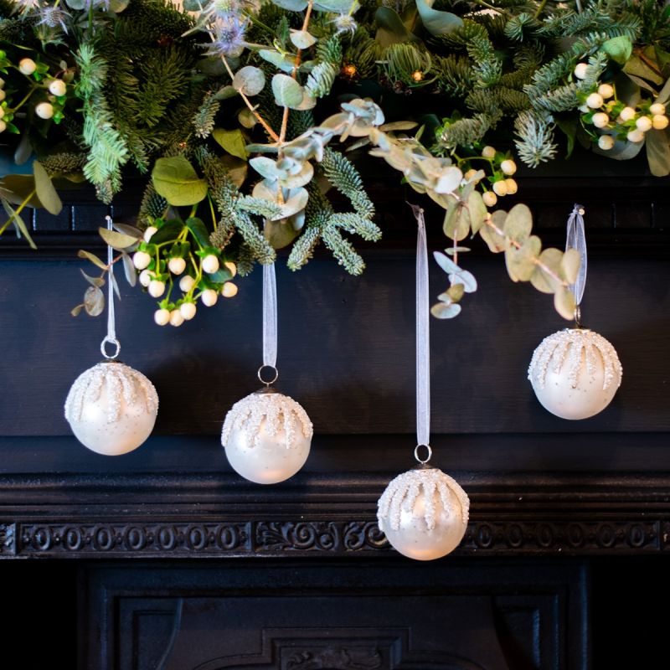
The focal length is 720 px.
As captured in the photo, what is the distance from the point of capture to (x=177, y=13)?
0.62 metres

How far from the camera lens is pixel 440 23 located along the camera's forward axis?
61cm

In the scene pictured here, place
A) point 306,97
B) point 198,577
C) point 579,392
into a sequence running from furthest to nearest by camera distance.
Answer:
point 198,577, point 579,392, point 306,97

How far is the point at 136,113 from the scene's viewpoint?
605mm

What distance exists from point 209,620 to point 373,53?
2.16 ft

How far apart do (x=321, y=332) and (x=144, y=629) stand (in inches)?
17.9

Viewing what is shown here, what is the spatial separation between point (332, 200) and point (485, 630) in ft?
1.78

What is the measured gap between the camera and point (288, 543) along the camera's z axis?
2.44ft

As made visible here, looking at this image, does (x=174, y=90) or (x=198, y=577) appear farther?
(x=198, y=577)

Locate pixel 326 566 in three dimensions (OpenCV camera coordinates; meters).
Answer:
(-0.01, 0.27, 0.84)

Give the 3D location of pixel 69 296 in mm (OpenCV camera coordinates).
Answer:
(-271, -39, 731)

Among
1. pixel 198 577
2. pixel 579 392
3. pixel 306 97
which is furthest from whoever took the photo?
pixel 198 577

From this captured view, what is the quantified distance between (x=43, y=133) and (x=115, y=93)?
0.27 feet

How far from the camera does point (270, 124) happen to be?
633 millimetres

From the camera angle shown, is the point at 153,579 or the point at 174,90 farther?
the point at 153,579

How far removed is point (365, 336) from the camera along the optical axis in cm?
73

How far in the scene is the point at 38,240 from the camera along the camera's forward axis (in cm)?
70

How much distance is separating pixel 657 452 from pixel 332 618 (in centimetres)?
42

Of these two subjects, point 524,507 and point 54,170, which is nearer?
point 54,170

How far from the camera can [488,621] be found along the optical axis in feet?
2.82

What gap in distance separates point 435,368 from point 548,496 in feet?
0.58

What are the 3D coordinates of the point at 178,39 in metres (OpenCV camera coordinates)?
(-0.14, -0.26, 0.63)

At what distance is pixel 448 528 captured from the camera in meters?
0.63
